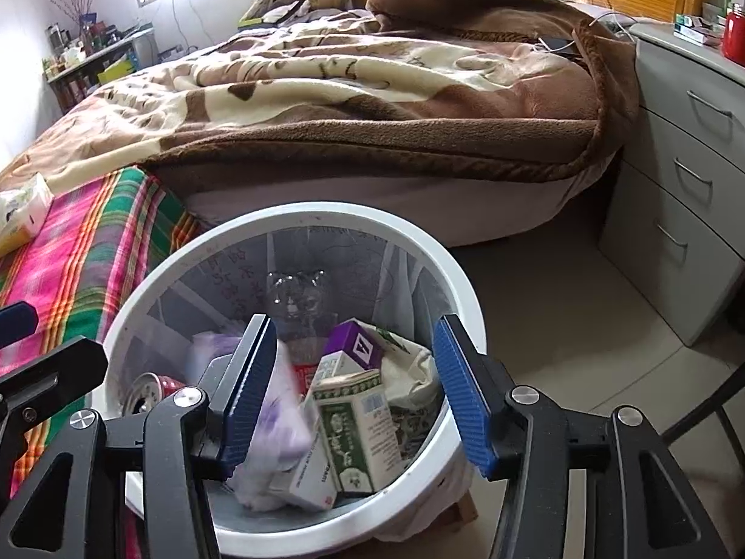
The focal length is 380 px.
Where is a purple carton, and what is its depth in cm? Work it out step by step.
Pixel: (351, 337)
Endpoints: (330, 333), (382, 353)
Apparent span = √((382 - 330)² + (353 - 333)²) = 56 px
Actual span ≈ 4.0 cm
Depth = focal length × actual span / apparent span = 380 × 4.0 / 56 = 27.1 cm
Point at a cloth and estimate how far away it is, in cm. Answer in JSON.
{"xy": [442, 85], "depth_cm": 59.0}
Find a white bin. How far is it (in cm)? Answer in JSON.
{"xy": [394, 279], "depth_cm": 26.8}
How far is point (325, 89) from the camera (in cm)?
60.2
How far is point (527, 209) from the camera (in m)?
0.587
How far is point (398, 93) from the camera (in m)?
0.618
